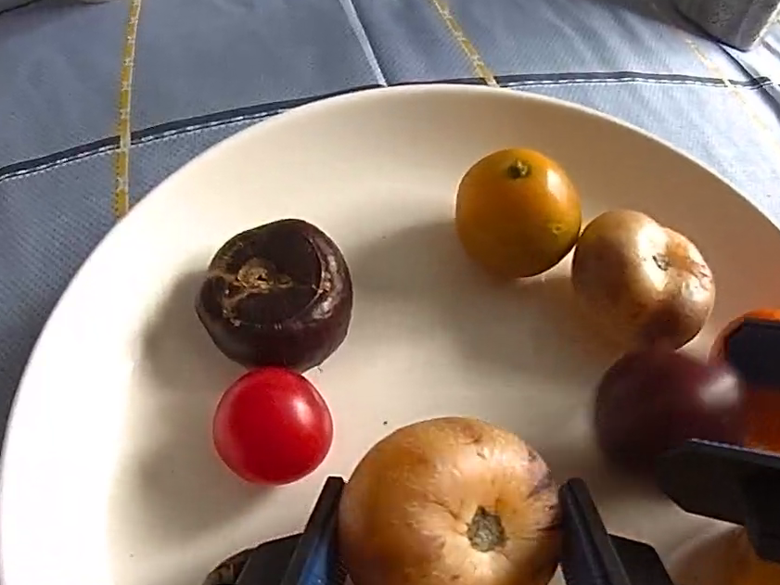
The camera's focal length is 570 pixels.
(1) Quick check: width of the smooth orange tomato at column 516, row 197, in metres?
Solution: 0.04 metres
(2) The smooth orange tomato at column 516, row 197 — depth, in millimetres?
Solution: 148 millimetres
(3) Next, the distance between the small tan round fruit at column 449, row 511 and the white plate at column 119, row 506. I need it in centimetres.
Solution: 8 centimetres
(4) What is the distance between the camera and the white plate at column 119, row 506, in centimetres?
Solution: 12 centimetres
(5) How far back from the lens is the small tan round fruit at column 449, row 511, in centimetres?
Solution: 10 centimetres
